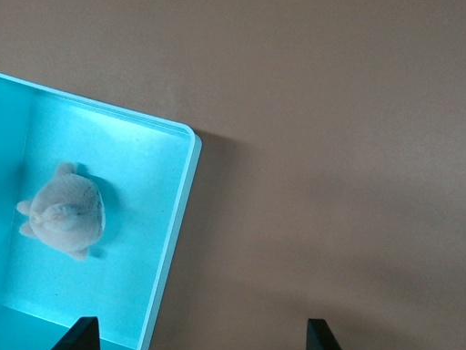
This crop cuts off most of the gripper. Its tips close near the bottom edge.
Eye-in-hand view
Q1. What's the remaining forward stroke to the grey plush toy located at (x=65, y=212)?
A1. Close to 8 inches.

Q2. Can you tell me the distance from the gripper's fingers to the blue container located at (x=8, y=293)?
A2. The fingertips are 17 inches from the blue container located at (x=8, y=293).

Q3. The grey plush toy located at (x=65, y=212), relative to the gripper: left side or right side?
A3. Left!

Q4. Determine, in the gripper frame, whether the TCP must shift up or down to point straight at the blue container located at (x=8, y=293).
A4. In the tool frame, the vertical direction toward the blue container located at (x=8, y=293) is down.

